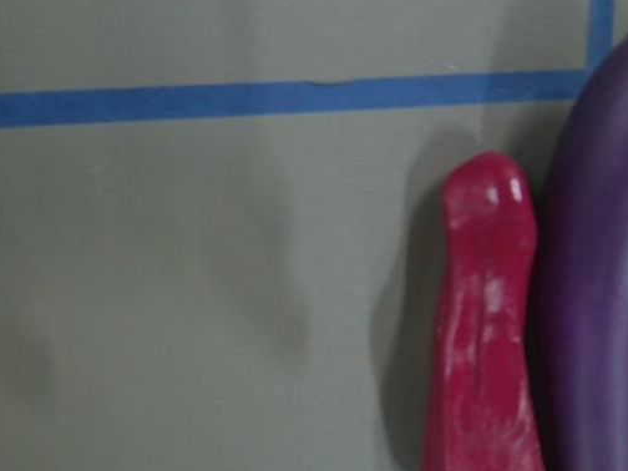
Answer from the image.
[request] Quick one: depth of the point at 67,96 in mm?
[reply] Approximately 162 mm.
[request] Give the depth of the point at 298,44 relative to the camera. In mm, please.
[reply] I'd say 173 mm.
[request] How far off is the point at 15,340 from whoever took this picture in mm?
[reply] Roughly 172 mm from the viewpoint.
[request] What's the length of the vector from the point at 298,44 to the point at 371,446 in mm?
[reply] It's about 139 mm.
